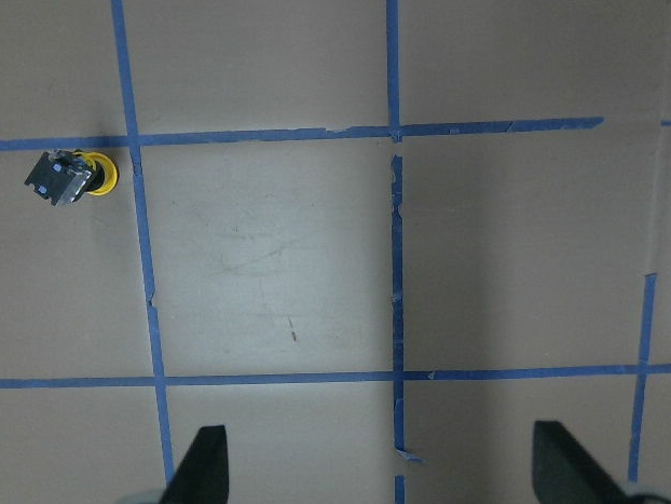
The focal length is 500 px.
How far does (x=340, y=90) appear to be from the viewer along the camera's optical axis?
44.4 centimetres

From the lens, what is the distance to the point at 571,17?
0.426 m

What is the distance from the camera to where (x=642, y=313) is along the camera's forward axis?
0.479 m

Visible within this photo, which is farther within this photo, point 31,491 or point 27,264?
point 31,491

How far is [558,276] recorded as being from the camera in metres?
0.474

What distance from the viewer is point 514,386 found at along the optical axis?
498mm

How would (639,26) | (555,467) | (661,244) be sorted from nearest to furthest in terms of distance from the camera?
(555,467)
(639,26)
(661,244)

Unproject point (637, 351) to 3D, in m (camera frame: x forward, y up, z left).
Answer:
(0.487, -0.098, -0.296)

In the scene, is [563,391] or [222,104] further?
[563,391]

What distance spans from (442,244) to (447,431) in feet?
0.640

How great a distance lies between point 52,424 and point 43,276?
6.28 inches

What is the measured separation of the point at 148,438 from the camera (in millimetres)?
521

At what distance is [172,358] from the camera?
1.646 ft

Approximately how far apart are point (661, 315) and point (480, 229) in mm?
198

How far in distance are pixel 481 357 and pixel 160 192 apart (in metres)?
0.348

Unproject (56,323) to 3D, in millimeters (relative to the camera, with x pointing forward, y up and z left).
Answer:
(497, -71, 277)

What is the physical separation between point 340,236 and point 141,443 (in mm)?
301

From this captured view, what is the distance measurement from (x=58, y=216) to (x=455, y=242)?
0.377m

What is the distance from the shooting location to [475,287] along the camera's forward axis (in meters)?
0.478

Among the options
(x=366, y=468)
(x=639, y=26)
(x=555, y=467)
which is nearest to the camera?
(x=555, y=467)

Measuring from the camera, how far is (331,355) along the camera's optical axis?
0.496m

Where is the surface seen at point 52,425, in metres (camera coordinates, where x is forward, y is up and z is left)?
(0.521, -0.181, 0.295)

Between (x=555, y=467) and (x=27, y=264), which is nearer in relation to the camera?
(x=555, y=467)
